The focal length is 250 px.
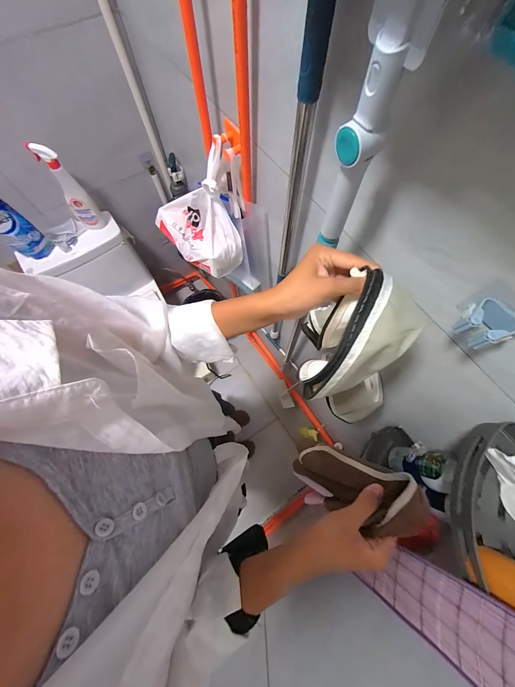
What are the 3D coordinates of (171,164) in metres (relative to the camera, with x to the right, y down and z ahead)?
(-0.312, -0.652, 0.899)

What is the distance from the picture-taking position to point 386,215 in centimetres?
33.9

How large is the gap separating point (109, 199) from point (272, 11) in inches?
38.07

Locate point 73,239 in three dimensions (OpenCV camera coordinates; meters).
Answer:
(-0.712, -0.401, 0.955)

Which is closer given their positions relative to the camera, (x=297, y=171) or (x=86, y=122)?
(x=297, y=171)

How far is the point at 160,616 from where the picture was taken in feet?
0.632

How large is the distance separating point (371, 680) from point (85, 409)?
60.0 centimetres

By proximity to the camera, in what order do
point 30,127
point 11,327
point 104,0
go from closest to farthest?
point 11,327, point 104,0, point 30,127

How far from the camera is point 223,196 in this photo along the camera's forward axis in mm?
601

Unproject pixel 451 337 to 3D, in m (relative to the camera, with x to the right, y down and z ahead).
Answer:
(0.286, -0.008, 0.363)

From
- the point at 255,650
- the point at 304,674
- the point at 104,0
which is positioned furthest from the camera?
the point at 104,0

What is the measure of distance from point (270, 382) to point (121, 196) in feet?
3.819

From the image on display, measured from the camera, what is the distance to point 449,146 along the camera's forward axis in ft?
0.800

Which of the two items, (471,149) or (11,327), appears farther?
(471,149)

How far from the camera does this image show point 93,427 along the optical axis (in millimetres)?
188

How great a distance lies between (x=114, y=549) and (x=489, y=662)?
38.9cm

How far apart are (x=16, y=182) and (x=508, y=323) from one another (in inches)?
51.22

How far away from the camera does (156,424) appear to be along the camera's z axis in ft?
0.829

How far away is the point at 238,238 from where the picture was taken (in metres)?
0.667

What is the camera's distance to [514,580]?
0.881 feet

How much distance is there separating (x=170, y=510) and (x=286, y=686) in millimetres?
536

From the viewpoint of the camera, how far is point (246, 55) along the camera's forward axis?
392 millimetres

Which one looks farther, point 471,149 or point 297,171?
point 297,171
